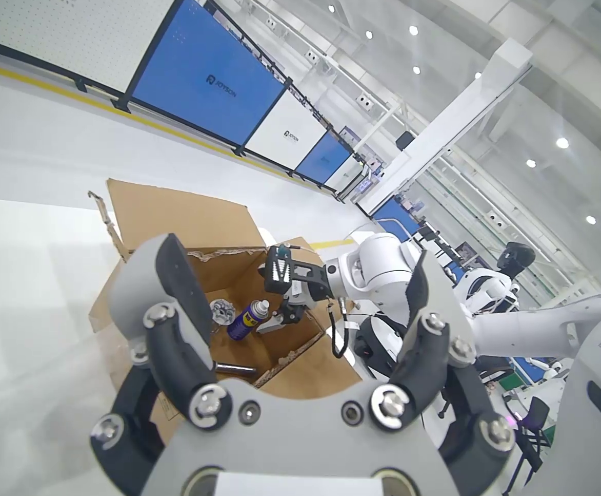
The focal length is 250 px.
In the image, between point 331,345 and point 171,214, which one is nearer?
point 171,214

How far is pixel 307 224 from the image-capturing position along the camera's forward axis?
340.8 cm

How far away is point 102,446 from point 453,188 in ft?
24.722

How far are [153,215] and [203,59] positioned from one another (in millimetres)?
2435

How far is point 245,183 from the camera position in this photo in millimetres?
2806

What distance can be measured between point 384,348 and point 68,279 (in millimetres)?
1882

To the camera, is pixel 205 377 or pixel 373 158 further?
pixel 373 158

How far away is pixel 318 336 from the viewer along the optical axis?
0.500 metres

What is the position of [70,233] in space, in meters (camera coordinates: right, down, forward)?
(-0.427, -0.026, 0.433)

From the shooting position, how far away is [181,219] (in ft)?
1.392

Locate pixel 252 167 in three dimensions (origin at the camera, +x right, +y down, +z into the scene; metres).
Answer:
(-0.650, -1.097, 3.298)

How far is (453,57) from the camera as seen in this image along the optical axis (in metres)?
4.313

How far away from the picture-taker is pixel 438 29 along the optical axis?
410.4cm

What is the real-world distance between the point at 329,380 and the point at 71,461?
0.350 metres

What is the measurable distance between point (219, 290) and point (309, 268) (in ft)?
1.024

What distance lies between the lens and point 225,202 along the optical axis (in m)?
0.558

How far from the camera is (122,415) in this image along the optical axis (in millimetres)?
68

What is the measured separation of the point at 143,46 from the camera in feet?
5.679

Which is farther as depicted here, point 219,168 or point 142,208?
point 219,168

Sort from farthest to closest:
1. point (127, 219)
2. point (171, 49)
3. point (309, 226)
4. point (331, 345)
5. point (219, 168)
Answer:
point (309, 226) → point (219, 168) → point (171, 49) → point (331, 345) → point (127, 219)

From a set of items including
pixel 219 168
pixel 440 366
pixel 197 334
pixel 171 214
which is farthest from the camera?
pixel 219 168

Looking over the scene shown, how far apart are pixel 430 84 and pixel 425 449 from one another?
22.937 ft

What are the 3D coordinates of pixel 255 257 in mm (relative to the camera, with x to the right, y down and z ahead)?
(-104, 22, 575)
